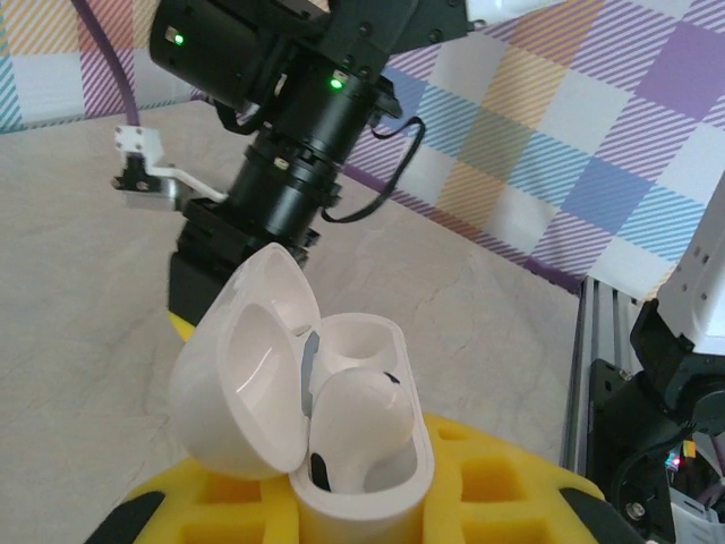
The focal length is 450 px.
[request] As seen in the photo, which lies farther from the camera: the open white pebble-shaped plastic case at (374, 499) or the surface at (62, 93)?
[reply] The surface at (62, 93)
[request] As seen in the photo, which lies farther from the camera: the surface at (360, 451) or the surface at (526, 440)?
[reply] The surface at (526, 440)
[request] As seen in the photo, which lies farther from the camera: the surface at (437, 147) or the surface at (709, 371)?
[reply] The surface at (437, 147)
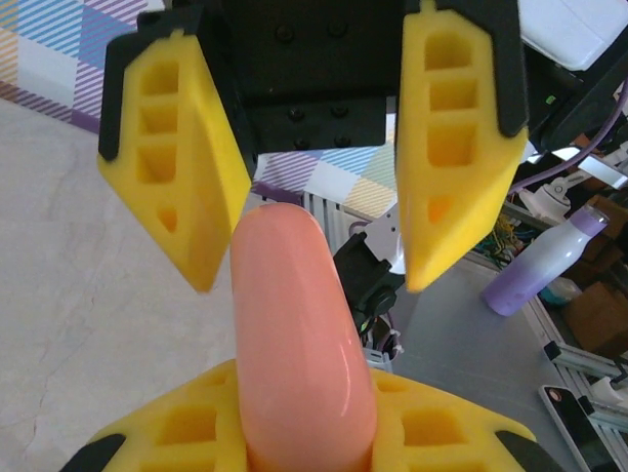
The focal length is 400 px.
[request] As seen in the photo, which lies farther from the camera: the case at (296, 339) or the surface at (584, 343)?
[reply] The surface at (584, 343)
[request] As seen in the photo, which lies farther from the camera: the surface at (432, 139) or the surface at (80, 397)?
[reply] The surface at (80, 397)
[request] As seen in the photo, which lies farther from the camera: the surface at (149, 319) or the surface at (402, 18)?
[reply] The surface at (149, 319)
